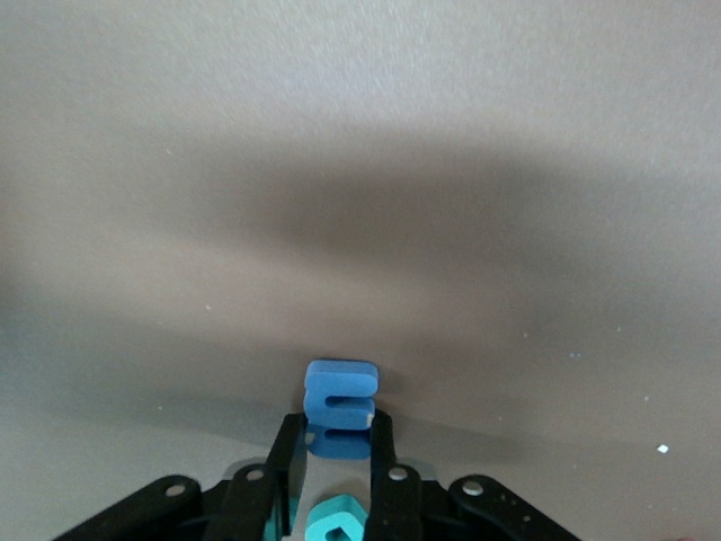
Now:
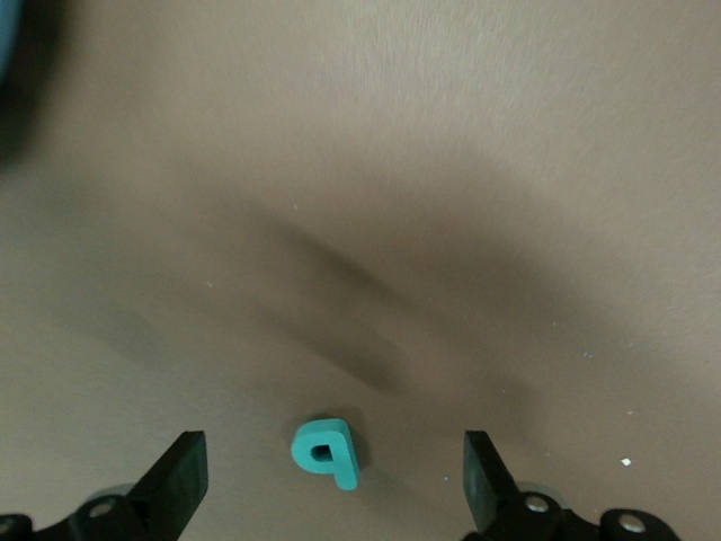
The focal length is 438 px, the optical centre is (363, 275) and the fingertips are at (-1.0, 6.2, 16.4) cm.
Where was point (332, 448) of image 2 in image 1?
[345, 529]
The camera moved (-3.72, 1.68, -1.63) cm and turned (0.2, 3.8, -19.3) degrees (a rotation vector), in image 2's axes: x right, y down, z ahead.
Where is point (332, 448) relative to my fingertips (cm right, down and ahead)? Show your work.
Match in image 1: (345, 529)
Lens distortion: small
Without the rotation = (345, 529) rotated by (-0.2, -3.8, 19.3) degrees = (232, 509)
Shift in x = 232 - 332 = -100 px
Pixels from centre = 232 - 363 = -131 px
Depth = (focal length * move right - pixels from centre * move ahead) / shift = (438 * (-3.72) - (-131) * (-1.63)) / (-100) = (-1629.36 - 213.53) / (-100) = -1842.89 / (-100) = 18.4 cm
Right of the camera = (x - centre x) * depth / focal length = (332 - 363) * 18.4 / 438 = -1.3 cm
Down from the camera = (y - centre y) * depth / focal length = (448 - 275) * 18.4 / 438 = 7.3 cm
From the fingertips = (right, down, depth) - fingertips = (-1.3, 7.3, 18.4) - (-1.0, 6.2, 16.4) = (-0.3, 1.1, 2.0) cm
Between the fingers? no
